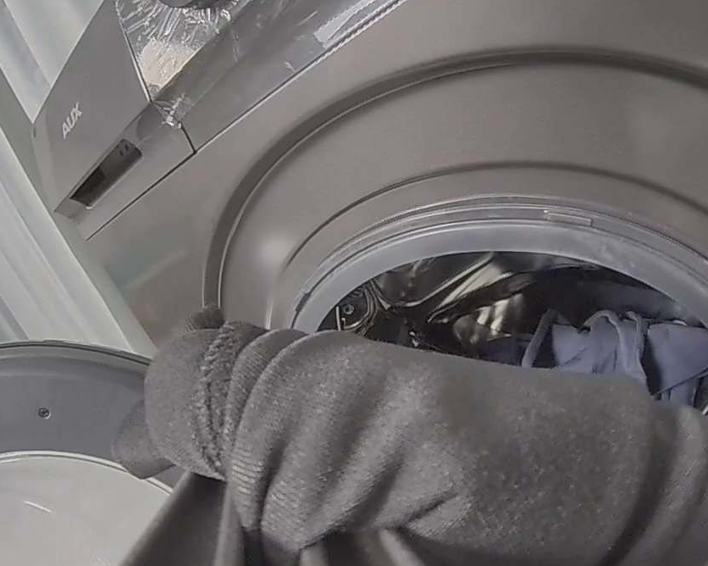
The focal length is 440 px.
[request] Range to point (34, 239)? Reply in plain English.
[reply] 1.238 metres from the camera.
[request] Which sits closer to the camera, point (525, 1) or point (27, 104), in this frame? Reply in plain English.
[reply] Point (525, 1) is closest.
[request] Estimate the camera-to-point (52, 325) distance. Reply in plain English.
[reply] Point (52, 325) sits about 1.576 metres away.
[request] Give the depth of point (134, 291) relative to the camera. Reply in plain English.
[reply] It's 0.366 metres away.
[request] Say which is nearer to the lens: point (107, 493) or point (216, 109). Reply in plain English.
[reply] Point (216, 109), I think.
